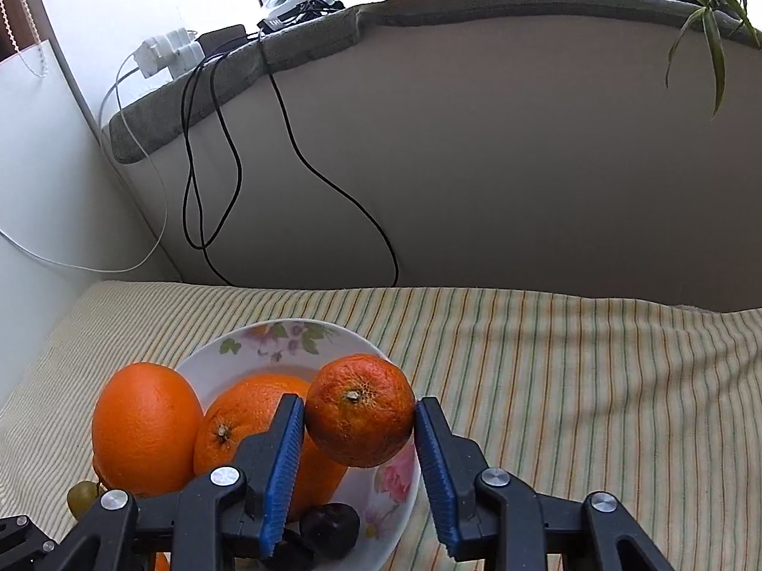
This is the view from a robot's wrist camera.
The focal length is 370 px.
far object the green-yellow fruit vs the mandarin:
green-yellow fruit
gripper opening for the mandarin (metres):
0.037
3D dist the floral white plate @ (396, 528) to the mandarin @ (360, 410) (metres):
0.057
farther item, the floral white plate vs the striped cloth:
striped cloth
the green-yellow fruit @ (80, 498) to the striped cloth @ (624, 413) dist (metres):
0.328
